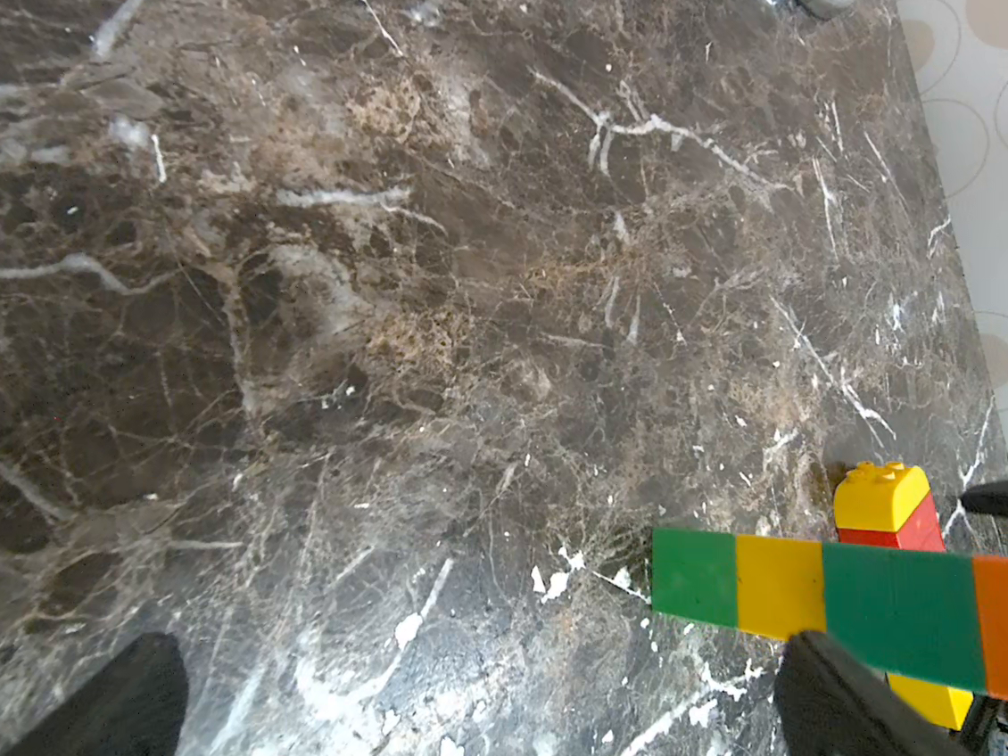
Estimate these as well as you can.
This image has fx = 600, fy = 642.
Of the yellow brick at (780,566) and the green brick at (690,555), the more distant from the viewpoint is the green brick.
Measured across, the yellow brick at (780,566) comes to 0.029 m.
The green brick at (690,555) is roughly 0.034 m across.
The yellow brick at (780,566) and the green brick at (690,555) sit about 0.038 m from each other.
